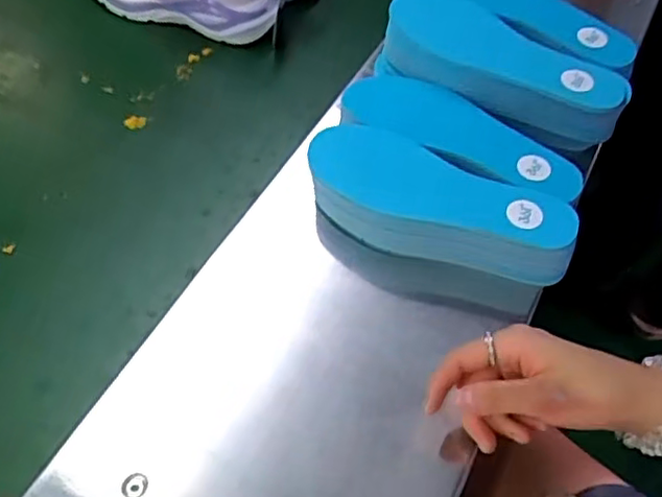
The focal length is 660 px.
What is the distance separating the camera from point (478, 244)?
47.2 cm

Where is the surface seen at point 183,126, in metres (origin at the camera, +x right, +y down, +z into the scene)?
(-0.131, -0.109, 0.620)

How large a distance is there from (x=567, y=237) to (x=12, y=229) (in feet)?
1.422

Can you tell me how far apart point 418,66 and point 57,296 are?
0.338m

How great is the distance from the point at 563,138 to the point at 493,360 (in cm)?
24.4

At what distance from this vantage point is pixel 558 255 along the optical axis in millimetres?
460

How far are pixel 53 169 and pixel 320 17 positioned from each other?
0.304m

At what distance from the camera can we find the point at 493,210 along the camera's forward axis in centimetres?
47.0

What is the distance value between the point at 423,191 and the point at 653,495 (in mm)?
348

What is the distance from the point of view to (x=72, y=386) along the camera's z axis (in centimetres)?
48.7

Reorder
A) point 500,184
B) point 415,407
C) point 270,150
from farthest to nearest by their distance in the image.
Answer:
1. point 270,150
2. point 500,184
3. point 415,407

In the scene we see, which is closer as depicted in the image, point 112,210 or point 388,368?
point 388,368

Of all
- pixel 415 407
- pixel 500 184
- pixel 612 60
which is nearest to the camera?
pixel 415 407

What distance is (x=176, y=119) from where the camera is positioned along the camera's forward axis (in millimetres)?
626

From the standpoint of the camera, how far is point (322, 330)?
1.512 feet

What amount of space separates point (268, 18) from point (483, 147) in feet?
0.932

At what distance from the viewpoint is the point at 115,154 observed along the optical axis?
609 millimetres

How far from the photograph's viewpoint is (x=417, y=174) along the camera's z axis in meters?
0.496

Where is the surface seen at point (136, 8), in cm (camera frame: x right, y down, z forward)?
(-19.2, -24.0, 69.8)

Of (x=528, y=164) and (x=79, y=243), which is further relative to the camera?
(x=79, y=243)

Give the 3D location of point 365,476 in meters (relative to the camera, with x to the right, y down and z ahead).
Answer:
(0.022, 0.143, 0.411)

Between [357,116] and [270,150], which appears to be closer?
[357,116]

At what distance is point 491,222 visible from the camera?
463mm
